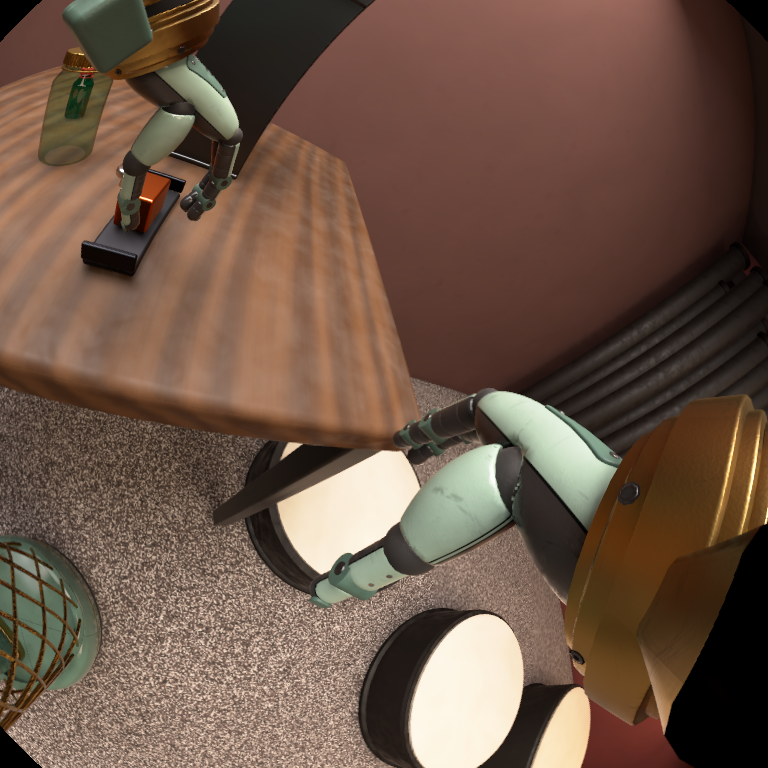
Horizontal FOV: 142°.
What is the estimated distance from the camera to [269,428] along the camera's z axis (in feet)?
0.756

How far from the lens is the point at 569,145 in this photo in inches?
28.70

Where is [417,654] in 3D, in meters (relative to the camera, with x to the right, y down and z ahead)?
(0.118, 0.949, 0.791)

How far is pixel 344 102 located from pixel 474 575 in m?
2.095

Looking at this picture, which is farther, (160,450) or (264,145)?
(160,450)

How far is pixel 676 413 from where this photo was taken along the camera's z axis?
50.53 inches

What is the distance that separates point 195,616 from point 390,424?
0.905 meters

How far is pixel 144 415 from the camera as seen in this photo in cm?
17.5

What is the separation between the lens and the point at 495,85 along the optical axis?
0.559 m

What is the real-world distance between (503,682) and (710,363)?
2.127m

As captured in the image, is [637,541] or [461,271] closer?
[637,541]

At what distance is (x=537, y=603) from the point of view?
1.670 meters

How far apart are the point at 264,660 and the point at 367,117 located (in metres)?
1.644

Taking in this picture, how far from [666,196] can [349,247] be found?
5.553 ft

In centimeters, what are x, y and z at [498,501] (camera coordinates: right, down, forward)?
(2.8, 2.9, 6.8)

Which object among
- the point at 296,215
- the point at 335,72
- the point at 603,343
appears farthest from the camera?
the point at 603,343

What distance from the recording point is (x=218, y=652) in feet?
1.901

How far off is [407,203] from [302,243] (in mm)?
731

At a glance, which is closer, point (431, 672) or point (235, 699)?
point (235, 699)

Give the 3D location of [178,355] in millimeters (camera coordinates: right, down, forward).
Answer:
(-146, -20, 187)

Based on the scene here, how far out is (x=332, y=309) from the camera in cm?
33.2

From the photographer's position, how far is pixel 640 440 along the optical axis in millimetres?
45

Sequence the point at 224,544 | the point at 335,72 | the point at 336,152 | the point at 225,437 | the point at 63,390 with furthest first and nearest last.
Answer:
1. the point at 225,437
2. the point at 224,544
3. the point at 336,152
4. the point at 335,72
5. the point at 63,390
